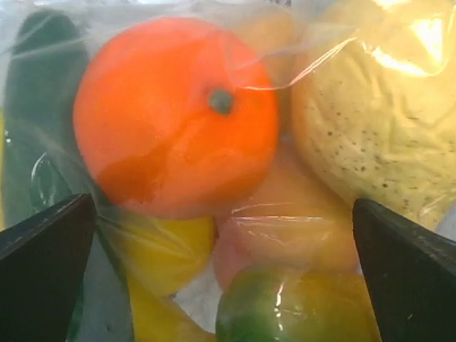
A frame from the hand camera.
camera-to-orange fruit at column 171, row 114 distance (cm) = 14.1
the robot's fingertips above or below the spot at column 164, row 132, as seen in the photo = below
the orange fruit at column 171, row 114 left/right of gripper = left
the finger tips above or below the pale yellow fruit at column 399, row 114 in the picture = below
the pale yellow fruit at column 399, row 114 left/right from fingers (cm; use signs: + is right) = 5.4
